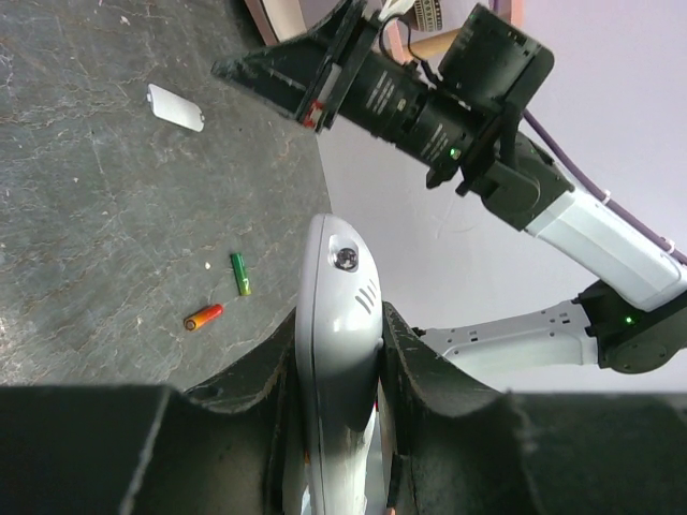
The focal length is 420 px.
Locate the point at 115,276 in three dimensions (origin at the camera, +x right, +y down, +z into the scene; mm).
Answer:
(-150, 11, 267)

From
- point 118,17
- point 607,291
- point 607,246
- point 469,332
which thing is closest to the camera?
point 118,17

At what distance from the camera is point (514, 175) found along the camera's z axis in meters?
0.323

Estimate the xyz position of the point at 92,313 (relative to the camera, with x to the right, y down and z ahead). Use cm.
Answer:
(-15.1, 3.3, 24.6)

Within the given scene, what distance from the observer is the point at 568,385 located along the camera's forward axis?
0.812 m

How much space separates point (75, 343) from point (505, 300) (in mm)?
742

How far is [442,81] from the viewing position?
32.2 centimetres

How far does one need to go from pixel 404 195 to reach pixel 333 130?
18.9 cm

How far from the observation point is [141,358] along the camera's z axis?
0.275m

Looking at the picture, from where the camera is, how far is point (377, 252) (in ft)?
2.773

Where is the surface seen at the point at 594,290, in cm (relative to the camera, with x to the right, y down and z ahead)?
(28.0, 3.6, 47.9)

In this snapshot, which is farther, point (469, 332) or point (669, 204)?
point (669, 204)

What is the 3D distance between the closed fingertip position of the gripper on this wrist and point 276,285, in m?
0.364

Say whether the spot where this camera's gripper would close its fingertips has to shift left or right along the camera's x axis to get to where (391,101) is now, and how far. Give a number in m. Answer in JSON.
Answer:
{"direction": "right", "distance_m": 0.034}

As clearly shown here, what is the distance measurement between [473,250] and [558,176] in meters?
0.480

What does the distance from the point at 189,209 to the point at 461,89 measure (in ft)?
0.790

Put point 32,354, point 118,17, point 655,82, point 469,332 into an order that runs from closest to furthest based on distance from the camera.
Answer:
point 32,354, point 118,17, point 469,332, point 655,82

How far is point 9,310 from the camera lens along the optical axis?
0.657 feet

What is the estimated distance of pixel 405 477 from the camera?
0.072 meters

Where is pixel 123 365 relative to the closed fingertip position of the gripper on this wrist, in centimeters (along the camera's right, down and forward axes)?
(-13.9, 4.7, 11.1)

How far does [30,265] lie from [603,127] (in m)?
0.840

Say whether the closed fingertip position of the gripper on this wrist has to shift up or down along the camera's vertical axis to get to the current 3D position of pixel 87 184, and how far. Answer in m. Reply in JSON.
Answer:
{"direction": "up", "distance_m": 0.066}

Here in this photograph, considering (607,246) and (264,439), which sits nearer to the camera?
(264,439)

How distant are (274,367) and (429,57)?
708 millimetres

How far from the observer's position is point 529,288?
0.805 metres

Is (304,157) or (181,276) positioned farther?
(304,157)

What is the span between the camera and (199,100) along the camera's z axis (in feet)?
1.344
